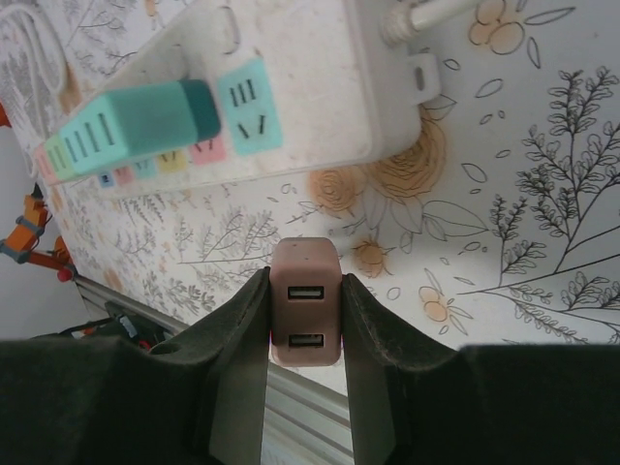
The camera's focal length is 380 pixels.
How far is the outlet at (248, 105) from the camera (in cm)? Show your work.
Actual size ≈ 3.4 cm
Edges: (238, 68), (261, 151)
Size in pixels = √((261 − 238)² + (151 − 68)²) = 86 px
Depth = focal length × actual size ÷ size in pixels = 380 × 3.4 ÷ 86 = 15.0 cm
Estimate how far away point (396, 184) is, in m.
0.157
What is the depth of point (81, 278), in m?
0.714
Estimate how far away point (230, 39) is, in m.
0.148
